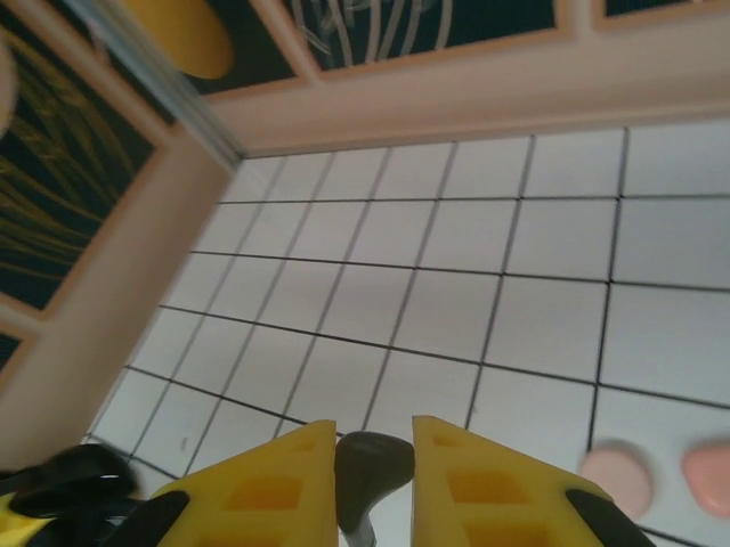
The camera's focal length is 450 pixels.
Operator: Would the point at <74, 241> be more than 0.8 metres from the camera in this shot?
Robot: No
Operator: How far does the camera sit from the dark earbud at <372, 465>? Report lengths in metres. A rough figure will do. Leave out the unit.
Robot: 0.09
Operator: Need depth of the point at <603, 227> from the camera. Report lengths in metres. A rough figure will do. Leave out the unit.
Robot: 0.45
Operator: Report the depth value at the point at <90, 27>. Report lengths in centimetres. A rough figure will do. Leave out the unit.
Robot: 64
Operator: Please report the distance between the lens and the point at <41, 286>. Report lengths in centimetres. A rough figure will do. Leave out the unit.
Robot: 62
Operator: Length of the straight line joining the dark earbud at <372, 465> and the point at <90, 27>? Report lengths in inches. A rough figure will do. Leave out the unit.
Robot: 31
